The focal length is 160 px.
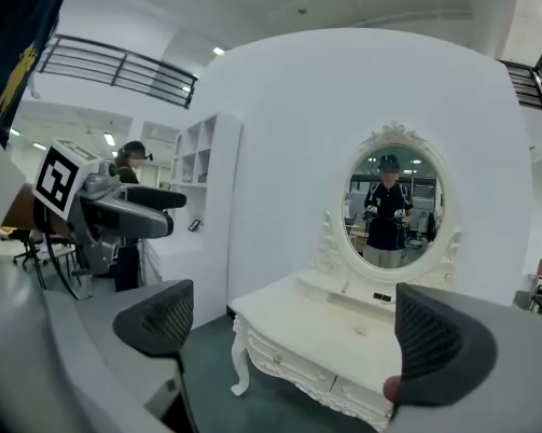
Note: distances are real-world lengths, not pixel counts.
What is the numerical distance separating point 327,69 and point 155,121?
3.23 m

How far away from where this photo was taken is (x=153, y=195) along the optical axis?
243 mm

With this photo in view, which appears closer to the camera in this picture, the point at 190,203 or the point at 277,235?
the point at 277,235

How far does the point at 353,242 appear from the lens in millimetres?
761

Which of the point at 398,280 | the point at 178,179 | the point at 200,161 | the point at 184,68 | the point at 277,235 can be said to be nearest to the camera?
the point at 398,280

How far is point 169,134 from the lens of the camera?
2.87m

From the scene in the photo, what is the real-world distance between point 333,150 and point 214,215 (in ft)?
3.57

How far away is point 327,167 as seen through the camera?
33.16 inches

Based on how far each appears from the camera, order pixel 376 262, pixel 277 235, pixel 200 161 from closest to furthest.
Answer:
pixel 376 262 → pixel 277 235 → pixel 200 161

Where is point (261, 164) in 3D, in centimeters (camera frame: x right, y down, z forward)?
(-8.0, -40.6, 123.0)

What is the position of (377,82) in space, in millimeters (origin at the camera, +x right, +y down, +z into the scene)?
(550, -712, 588)

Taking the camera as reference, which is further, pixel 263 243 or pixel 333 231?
pixel 263 243

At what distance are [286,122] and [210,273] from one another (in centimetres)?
143.3

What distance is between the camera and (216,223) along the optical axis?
1431 mm

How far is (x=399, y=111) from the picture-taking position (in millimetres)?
544

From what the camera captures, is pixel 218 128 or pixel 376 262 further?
pixel 218 128

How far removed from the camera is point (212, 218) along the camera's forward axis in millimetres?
1396

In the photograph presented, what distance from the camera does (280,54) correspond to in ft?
3.54

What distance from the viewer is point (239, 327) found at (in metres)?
0.69

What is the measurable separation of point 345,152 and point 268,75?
1105 millimetres

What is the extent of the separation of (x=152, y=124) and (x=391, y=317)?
405.8 centimetres

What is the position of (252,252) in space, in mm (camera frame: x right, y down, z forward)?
(-151, 295, 1326)

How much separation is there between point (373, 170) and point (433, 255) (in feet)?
1.58
